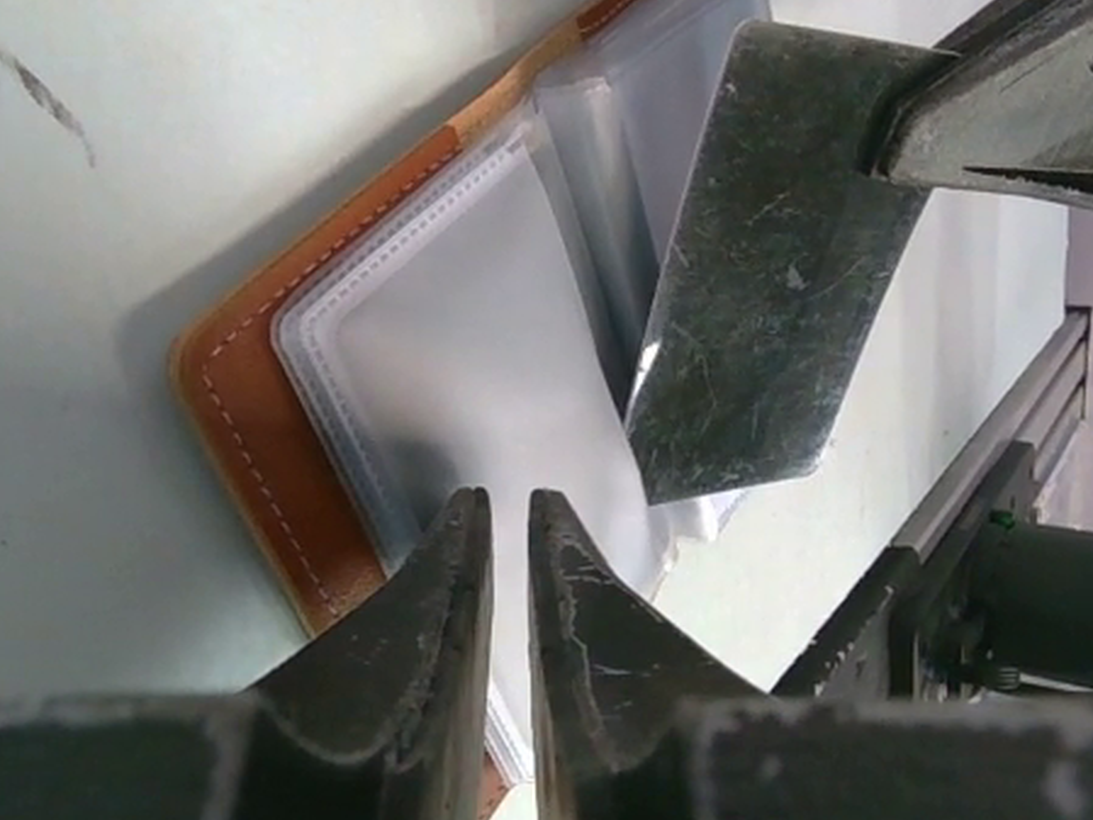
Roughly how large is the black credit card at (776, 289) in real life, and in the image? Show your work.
Real span ≈ 8.3 cm
Edge pixels: (713, 493), (855, 38)
Apparent span = √((855 - 713)² + (493 - 38)²) = 477 px
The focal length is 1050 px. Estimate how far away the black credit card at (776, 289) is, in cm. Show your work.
Depth = focal length · real span / apparent span = 1050 · 8.3 / 477 = 18.3 cm
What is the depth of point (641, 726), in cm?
7.1
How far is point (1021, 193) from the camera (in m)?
0.179
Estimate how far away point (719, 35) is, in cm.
18.2
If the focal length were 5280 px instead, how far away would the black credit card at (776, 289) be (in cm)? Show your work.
Depth = focal length · real span / apparent span = 5280 · 8.3 / 477 = 91.9 cm
